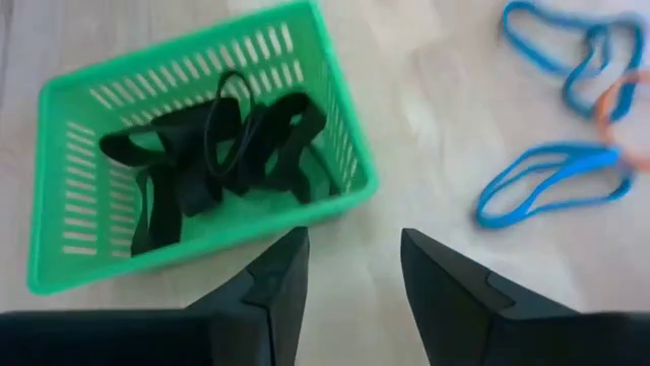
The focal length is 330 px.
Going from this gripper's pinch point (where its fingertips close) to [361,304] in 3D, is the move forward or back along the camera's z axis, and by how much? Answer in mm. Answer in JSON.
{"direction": "forward", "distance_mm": 58}

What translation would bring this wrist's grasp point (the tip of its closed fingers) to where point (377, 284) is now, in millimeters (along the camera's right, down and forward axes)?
(15, 33, 61)

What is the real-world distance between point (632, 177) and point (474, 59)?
4.16 inches

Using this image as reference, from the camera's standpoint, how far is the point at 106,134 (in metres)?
0.193

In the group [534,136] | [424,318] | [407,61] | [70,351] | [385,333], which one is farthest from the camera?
[407,61]

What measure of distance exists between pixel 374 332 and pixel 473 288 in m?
0.109

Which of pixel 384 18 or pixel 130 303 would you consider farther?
pixel 384 18

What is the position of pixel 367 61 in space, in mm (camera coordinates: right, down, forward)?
(26, -81, 216)

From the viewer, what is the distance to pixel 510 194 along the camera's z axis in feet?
0.572

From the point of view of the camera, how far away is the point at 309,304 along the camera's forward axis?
17.1cm

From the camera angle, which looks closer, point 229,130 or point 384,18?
point 229,130

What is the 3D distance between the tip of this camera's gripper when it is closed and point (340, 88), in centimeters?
7.0

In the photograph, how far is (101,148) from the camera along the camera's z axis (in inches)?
7.39

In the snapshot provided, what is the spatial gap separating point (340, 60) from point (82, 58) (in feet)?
0.672

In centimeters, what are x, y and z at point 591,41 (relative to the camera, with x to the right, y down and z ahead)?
(15.9, -8.6, 19.5)

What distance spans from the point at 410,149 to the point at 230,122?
10.5 cm

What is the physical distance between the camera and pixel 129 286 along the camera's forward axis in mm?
188

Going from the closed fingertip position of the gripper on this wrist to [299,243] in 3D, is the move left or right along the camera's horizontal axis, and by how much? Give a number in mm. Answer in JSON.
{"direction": "left", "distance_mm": 18}

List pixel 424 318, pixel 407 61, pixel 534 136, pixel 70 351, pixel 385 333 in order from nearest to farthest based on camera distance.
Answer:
pixel 70 351
pixel 424 318
pixel 385 333
pixel 534 136
pixel 407 61

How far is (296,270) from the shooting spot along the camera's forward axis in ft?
0.269

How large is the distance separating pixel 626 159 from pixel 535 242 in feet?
0.222

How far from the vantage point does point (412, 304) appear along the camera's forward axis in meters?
0.094

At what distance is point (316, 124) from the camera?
167mm

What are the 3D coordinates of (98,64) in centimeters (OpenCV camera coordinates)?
(-12.1, -6.4, 17.2)

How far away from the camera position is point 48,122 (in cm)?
16.4

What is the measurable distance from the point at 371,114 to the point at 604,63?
0.453ft
